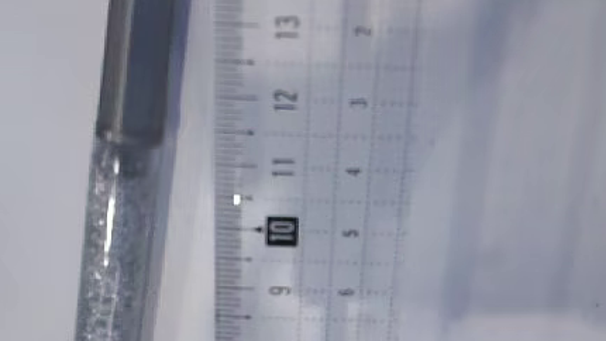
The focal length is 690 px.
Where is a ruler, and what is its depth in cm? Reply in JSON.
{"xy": [317, 4], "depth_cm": 9.4}
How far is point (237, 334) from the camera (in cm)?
10.7
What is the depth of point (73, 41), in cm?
14.9
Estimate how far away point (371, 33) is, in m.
0.095
